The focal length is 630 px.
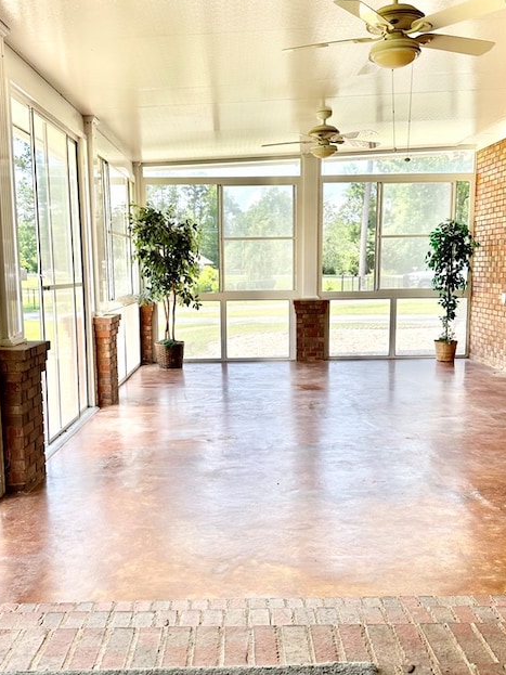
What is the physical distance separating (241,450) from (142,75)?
306cm

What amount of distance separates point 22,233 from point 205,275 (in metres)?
5.07

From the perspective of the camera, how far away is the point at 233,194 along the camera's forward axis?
9.47 metres

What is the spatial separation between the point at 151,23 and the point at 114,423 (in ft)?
11.0

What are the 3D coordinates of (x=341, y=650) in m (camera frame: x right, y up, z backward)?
(0.29, -1.03, -2.06)

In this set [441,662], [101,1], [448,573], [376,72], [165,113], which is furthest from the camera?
[165,113]

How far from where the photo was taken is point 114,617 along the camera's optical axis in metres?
2.30

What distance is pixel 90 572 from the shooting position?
2928mm

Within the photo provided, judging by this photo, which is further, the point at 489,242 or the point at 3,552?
the point at 489,242

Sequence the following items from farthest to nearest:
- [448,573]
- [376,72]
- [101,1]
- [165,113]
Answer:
[165,113] → [376,72] → [101,1] → [448,573]

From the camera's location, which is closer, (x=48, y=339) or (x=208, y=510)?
(x=208, y=510)

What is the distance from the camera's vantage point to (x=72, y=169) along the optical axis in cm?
601

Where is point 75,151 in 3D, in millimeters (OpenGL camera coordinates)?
(-1721, 1800, -6145)

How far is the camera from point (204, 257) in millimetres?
9499

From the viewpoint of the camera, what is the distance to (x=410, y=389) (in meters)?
7.20

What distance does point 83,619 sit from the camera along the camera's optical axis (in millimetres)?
2283

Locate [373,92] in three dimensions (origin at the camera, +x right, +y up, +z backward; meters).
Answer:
(1.09, 2.21, -5.83)

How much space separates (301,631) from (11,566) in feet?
5.21

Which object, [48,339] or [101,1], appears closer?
[101,1]

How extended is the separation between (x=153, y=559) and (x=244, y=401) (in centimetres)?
369

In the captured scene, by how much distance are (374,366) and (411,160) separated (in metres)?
3.08

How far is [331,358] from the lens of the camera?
9603 millimetres

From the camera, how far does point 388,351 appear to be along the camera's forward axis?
31.8 feet
